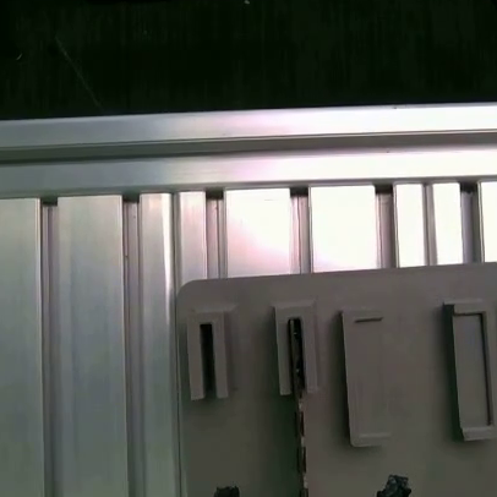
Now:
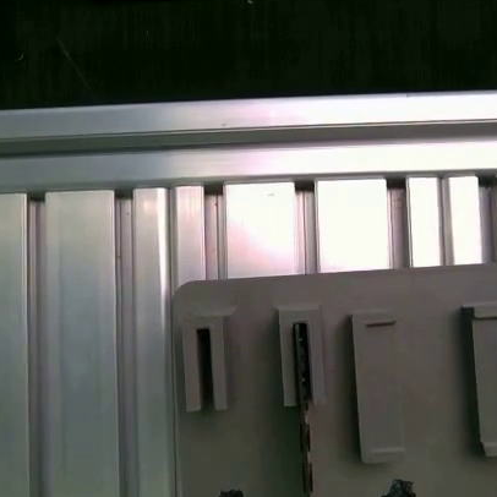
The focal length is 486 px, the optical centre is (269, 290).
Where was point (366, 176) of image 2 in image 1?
[356, 183]
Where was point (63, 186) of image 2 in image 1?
[73, 191]
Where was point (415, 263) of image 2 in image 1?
[401, 263]
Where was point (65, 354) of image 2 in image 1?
[76, 348]
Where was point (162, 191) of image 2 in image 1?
[166, 196]
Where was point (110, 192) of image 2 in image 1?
[118, 197]
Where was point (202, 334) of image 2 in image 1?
[205, 329]
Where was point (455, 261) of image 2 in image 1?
[438, 261]
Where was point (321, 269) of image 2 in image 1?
[314, 269]
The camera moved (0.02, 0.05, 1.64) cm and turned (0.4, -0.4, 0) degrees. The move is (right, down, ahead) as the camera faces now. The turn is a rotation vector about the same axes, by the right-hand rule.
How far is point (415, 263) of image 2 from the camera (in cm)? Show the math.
Same point in image 1: (401, 263)
Lens distortion: small
Without the rotation = (401, 263) rotated by (-0.4, 0.4, 0) degrees = (405, 266)
Parallax in x = 405 - 415 = -10 px
Pixels from centre = 405 - 269 = 136 px
Depth = (focal length × move right - pixels from centre × move ahead) / parallax = (486 × 0.02 - 136 × 1.64) / (-10) = (9.72 - 223.04) / (-10) = -213.32 / (-10) = 21.3 cm
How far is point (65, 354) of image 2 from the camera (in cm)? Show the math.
Same point in image 1: (76, 348)
Lens distortion: small
Without the rotation = (76, 348) rotated by (-0.4, 0.4, 0) degrees = (80, 351)
Parallax in x = 80 - 65 = 15 px
Pixels from centre = 80 - 269 = -189 px
Depth = (focal length × move right - pixels from centre × move ahead) / parallax = (486 × 0.02 - (-189) × 1.64) / 15 = (9.72 - (-309.96)) / 15 = 319.68 / 15 = 21.3 cm
